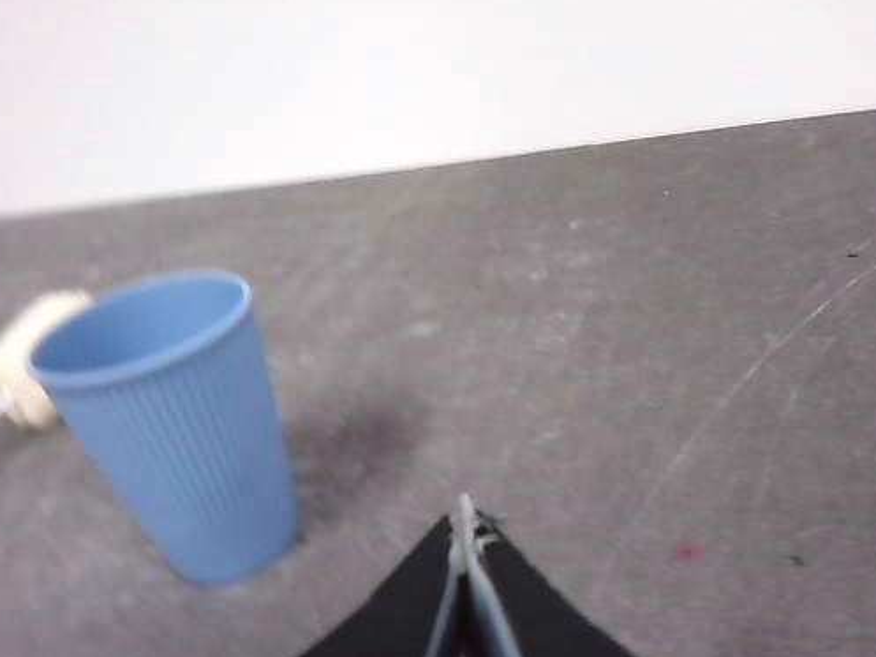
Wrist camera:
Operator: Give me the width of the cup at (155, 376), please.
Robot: 2.7 inches
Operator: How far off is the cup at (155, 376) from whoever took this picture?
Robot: 10.5 inches
